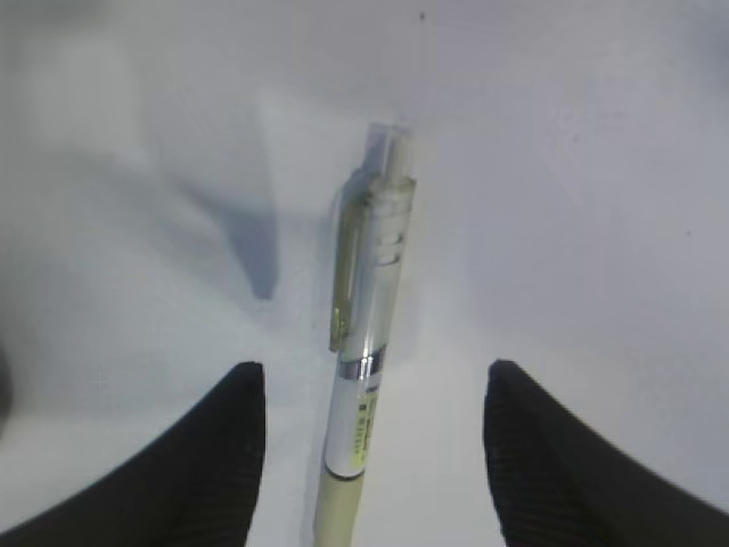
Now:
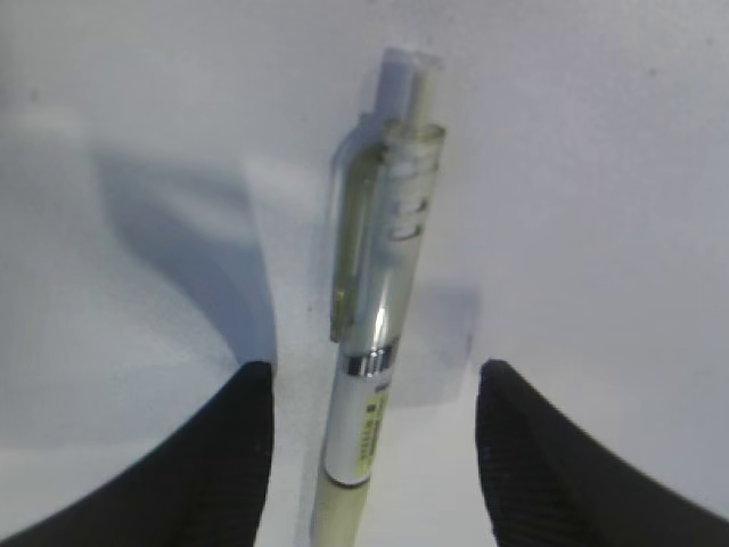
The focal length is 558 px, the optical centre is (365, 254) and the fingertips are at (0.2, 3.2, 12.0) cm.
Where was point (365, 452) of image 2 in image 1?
[358, 448]
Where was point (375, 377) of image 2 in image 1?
[366, 380]
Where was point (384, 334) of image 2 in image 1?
[372, 343]
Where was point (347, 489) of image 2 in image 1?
[344, 481]
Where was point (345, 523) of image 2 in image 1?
[344, 514]
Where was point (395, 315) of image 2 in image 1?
[382, 327]
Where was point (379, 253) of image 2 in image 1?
[367, 276]
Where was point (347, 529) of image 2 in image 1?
[346, 519]
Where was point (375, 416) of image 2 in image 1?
[366, 415]
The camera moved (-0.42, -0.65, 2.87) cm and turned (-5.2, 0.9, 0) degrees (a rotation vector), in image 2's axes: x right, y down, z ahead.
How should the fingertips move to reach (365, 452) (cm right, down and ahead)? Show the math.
In image 1: (358, 448)
Lens distortion: small
Without the rotation = (358, 448) rotated by (5.2, -0.9, 0) degrees = (350, 393)
Disparity in y = 393 - 452 = -59 px
Pixels from centre = 393 - 254 = 139 px
Depth = (focal length · move down - pixels from centre · move ahead) / disparity = (558 · (-0.65) - 139 · 2.87) / (-59) = (-362.7 - 398.93) / (-59) = -761.63 / (-59) = 12.9 cm
Right of the camera = (x - centre x) · depth / focal length = (365 - 365) · 12.9 / 558 = 0.0 cm
Down from the camera = (y - centre y) · depth / focal length = (452 - 254) · 12.9 / 558 = 4.6 cm
From the fingertips = (right, down, depth) - fingertips = (0.0, 4.6, 12.9) - (0.2, 3.2, 12.0) = (-0.2, 1.4, 0.9) cm
Between the fingers? maybe
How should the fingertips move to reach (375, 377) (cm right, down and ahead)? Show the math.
In image 1: (366, 380)
Lens distortion: small
Without the rotation = (366, 380) rotated by (5.2, -0.9, 0) degrees = (357, 328)
Disparity in y = 328 - 377 = -49 px
Pixels from centre = 328 - 254 = 74 px
Depth = (focal length · move down - pixels from centre · move ahead) / disparity = (558 · (-0.65) - 74 · 2.87) / (-49) = (-362.7 - 212.38) / (-49) = -575.08 / (-49) = 11.7 cm
Right of the camera = (x - centre x) · depth / focal length = (375 - 365) · 11.7 / 558 = 0.2 cm
Down from the camera = (y - centre y) · depth / focal length = (377 - 254) · 11.7 / 558 = 2.6 cm
From the fingertips = (right, down, depth) - fingertips = (0.2, 2.6, 11.7) - (0.2, 3.2, 12.0) = (0.0, -0.6, -0.3) cm
Between the fingers? yes
